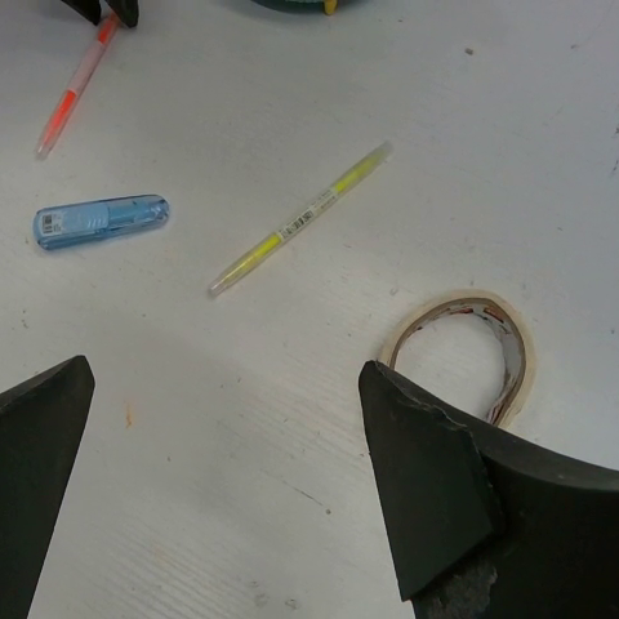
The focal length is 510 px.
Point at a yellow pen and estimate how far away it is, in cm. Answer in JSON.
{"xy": [378, 155], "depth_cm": 33.3}
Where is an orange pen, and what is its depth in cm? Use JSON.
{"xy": [108, 26], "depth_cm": 38.2}
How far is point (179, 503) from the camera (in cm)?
27.1
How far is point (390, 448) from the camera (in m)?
0.121
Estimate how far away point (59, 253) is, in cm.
32.4
